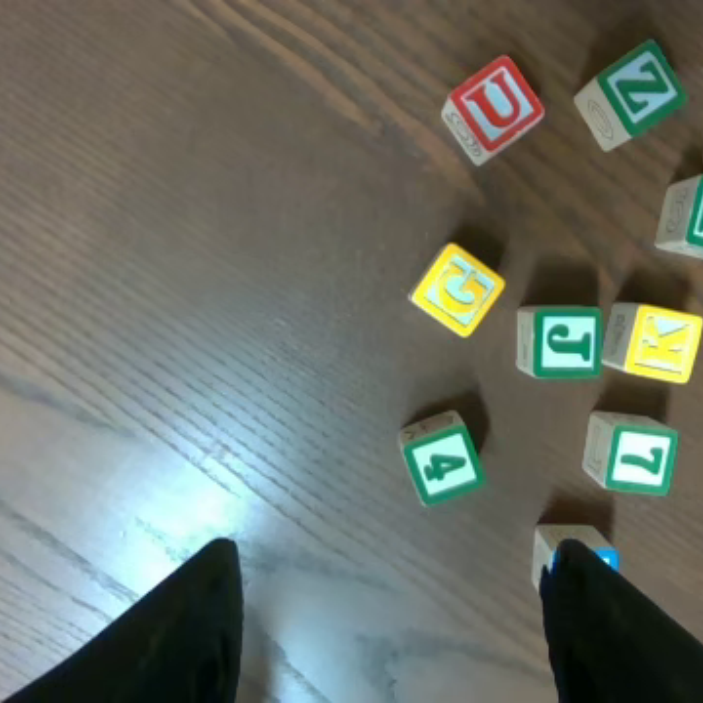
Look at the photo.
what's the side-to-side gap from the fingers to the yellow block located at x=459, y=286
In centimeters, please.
Right by 3.0 centimeters

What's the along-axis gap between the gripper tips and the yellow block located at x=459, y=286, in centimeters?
Approx. 18.2 centimeters

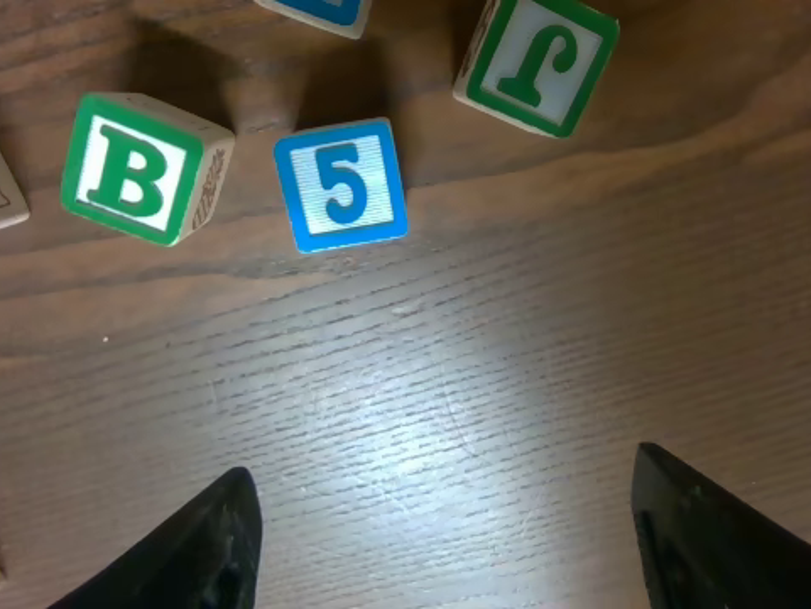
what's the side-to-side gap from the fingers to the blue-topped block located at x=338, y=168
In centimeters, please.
Left by 2.3 centimeters

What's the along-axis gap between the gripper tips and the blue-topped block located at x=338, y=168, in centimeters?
Approx. 6.7 centimeters

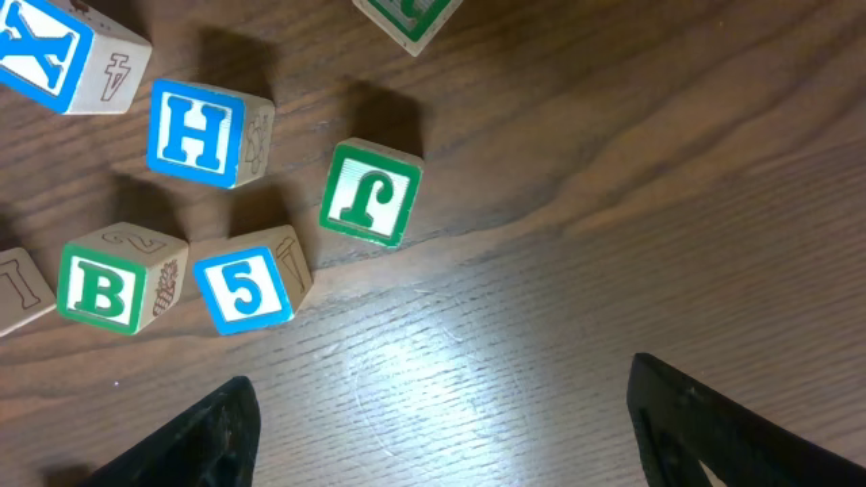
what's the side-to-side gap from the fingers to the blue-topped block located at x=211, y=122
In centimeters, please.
Left by 7.1 centimeters

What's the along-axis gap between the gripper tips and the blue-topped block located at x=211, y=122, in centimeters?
Approx. 7.2 centimeters

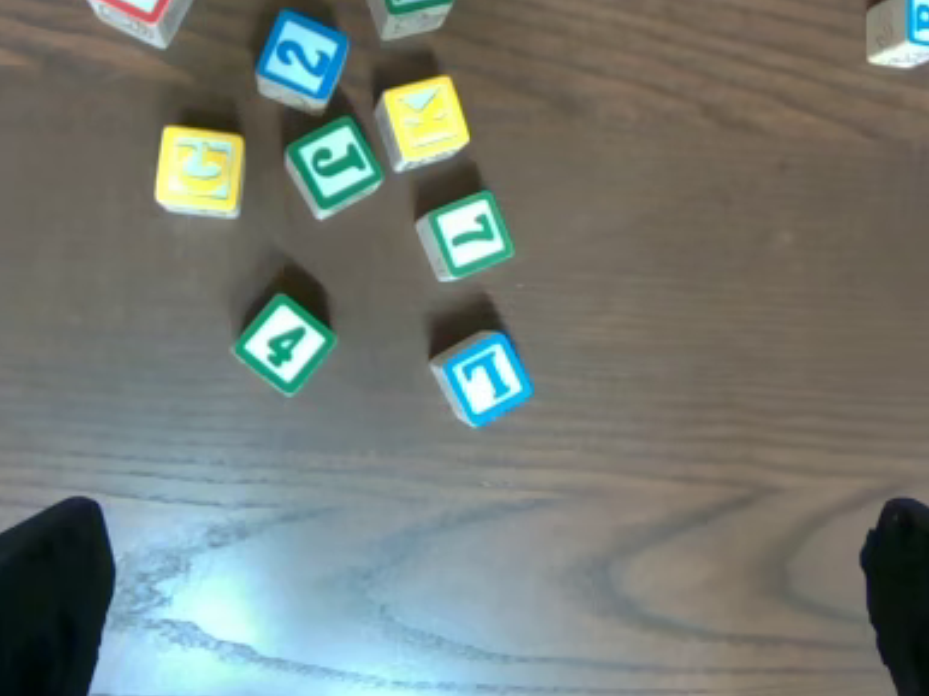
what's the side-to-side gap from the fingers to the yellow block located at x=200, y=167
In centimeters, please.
Left by 10.9 centimeters

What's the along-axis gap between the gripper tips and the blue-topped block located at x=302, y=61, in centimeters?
Approx. 24.8 centimeters

